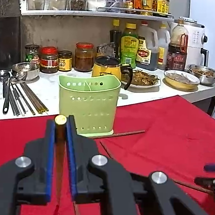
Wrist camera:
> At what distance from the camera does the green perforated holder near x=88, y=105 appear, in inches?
About 16.9 in.
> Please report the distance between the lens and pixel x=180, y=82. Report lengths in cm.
About 79.8 cm.
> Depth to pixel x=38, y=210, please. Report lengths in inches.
About 10.7 in.
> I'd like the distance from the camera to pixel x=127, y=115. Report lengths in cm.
About 58.0 cm.
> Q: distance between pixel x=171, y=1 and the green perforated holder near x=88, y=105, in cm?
About 100.3 cm.
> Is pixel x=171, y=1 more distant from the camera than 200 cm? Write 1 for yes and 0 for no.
0
